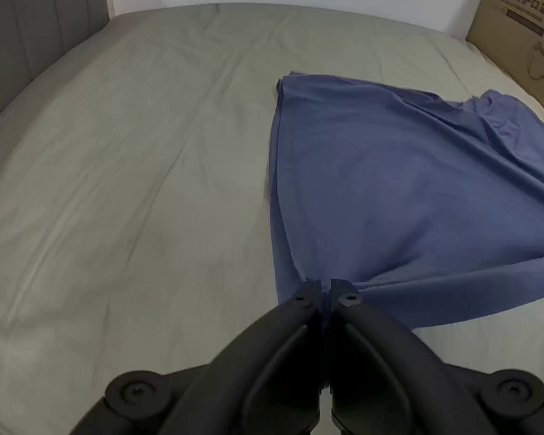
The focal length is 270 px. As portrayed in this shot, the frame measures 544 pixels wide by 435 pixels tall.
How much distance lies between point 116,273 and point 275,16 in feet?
2.580

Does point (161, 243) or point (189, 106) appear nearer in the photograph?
point (161, 243)

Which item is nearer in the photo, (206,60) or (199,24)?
(206,60)

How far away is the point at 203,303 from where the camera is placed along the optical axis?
21.7 cm

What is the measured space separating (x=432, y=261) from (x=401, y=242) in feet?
0.118

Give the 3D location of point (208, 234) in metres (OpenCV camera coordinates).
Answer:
(-0.060, 0.016, 0.253)

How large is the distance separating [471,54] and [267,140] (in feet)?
2.933

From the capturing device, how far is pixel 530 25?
0.427 metres

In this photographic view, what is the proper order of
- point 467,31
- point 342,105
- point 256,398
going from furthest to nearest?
point 467,31, point 342,105, point 256,398

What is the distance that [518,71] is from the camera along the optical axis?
54.4 centimetres

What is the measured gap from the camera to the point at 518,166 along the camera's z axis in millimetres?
283

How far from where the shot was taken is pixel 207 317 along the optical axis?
0.211 metres

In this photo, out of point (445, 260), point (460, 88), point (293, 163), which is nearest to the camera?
point (445, 260)

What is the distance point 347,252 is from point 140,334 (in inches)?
7.59

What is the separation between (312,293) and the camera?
0.329 feet

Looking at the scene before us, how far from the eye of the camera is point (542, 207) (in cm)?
24.6

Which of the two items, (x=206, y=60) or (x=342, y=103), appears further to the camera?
(x=206, y=60)

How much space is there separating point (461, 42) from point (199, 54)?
99.1cm

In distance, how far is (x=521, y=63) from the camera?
52.1 centimetres

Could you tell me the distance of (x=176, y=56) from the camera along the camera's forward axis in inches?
18.62

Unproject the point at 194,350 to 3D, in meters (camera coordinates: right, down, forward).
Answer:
(-0.064, 0.105, 0.195)

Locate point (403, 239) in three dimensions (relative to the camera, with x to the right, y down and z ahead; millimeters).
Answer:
(124, 24, 237)

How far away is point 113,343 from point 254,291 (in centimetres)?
13.3
